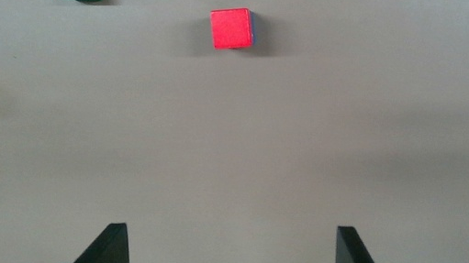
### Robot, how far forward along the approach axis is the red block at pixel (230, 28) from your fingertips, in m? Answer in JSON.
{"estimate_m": 0.310}

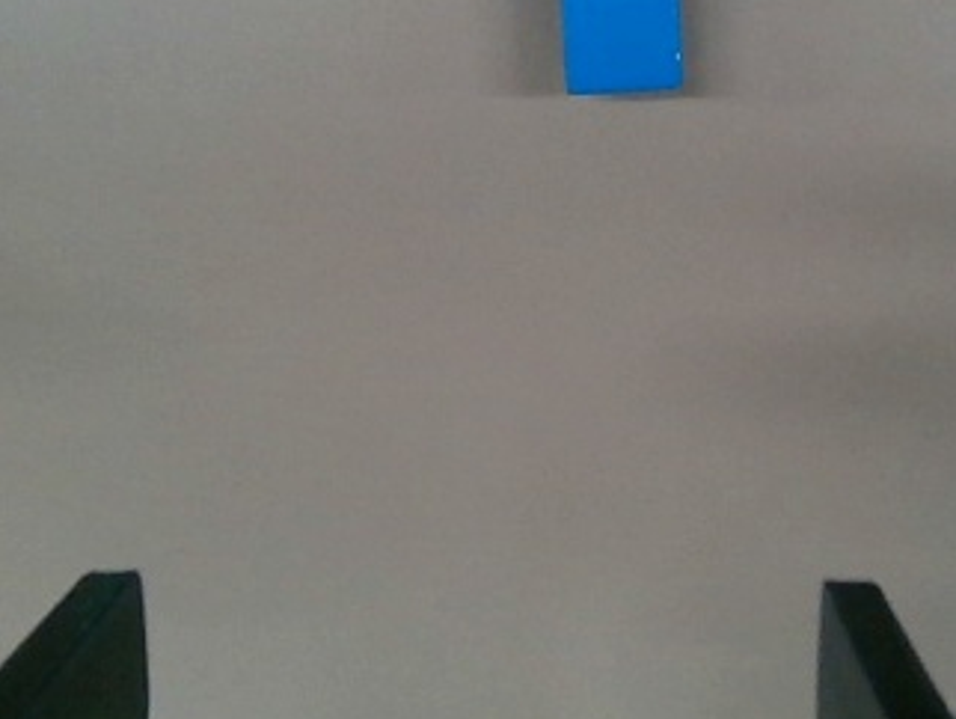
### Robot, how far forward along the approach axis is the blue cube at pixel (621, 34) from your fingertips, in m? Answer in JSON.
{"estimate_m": 0.337}

